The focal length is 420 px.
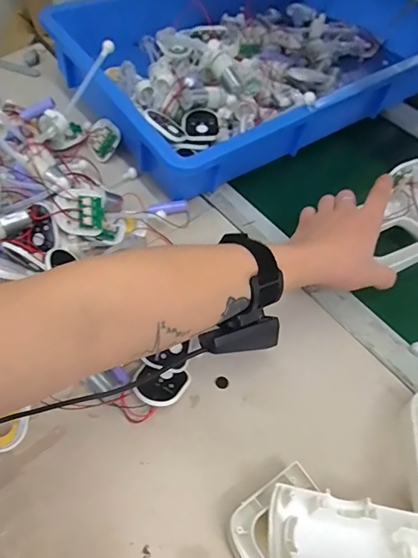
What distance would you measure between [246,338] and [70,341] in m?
0.191

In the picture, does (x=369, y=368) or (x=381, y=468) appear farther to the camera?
(x=369, y=368)

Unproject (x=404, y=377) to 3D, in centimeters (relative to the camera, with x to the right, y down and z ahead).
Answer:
(19.3, 10.3, 44.7)

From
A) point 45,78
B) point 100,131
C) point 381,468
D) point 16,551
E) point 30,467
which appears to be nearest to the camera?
point 16,551

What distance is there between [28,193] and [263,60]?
0.449m

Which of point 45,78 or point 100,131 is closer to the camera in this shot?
point 100,131

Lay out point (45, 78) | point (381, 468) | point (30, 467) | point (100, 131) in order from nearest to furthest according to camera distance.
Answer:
1. point (30, 467)
2. point (381, 468)
3. point (100, 131)
4. point (45, 78)

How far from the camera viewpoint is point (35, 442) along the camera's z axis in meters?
0.360

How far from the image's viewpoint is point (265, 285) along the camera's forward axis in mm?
362

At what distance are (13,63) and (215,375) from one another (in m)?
0.684

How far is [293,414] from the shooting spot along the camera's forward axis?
409 mm

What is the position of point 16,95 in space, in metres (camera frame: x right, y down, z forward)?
(-0.343, -0.320, 0.760)

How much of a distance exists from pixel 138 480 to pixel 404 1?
0.919 m

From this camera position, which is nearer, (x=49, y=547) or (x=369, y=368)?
(x=49, y=547)

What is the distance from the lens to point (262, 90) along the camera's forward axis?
695 millimetres

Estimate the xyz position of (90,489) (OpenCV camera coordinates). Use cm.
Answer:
(-10.5, 18.9, 34.4)

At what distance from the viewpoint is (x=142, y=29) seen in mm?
776

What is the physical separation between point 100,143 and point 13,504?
0.490m

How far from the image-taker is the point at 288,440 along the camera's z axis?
39.1 centimetres

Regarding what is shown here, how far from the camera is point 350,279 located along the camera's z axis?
1.452 feet

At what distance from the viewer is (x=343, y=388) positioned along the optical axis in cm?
43.1

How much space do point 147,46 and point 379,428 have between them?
0.708 meters

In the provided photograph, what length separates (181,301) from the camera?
0.294m
